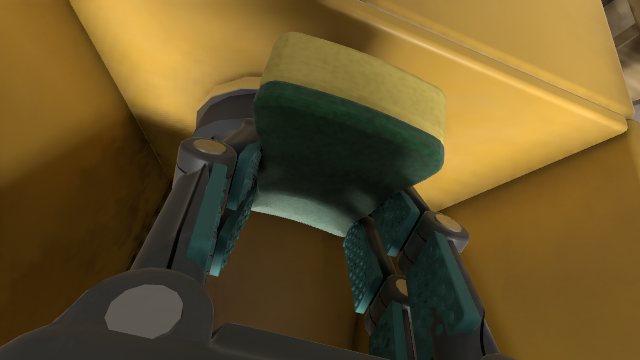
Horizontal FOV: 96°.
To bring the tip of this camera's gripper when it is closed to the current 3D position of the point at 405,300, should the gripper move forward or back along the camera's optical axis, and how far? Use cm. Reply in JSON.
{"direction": "back", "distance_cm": 2.9}

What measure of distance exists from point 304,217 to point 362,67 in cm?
8.9

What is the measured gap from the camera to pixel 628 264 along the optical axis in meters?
0.165

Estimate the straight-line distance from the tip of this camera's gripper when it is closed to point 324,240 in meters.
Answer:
0.408

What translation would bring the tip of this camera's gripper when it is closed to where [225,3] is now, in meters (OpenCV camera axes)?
(-0.051, -0.114, 0.039)

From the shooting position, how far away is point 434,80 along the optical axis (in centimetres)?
18.3

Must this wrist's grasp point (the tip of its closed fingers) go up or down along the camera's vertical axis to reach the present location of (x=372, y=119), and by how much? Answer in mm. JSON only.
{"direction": "up", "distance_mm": 29}

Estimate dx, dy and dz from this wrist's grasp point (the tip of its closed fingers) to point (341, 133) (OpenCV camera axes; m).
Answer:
(0.011, -0.026, -0.040)

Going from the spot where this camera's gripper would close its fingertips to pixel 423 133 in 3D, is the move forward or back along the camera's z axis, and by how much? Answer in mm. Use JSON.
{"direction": "back", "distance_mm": 40}

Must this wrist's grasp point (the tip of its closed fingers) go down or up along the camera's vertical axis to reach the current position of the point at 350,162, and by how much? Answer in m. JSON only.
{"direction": "up", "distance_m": 0.018}

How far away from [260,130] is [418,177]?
0.055 metres

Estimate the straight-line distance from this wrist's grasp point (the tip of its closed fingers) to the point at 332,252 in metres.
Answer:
0.410

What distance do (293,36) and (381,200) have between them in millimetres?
68

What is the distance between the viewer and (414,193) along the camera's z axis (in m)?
0.111

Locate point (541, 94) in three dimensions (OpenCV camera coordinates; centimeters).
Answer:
(13.5, -5.2, 17.5)

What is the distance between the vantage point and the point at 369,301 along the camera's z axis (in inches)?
4.45

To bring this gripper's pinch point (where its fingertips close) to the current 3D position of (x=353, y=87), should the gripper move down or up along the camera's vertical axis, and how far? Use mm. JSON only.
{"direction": "up", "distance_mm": 40}

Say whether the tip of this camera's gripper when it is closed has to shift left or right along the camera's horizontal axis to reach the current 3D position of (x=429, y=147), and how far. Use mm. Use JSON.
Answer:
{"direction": "right", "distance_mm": 37}

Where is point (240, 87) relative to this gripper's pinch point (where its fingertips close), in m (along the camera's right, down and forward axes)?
(-0.053, -0.078, 0.079)

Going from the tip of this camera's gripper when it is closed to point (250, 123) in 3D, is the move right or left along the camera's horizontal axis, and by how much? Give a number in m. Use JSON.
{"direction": "left", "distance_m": 0.025}
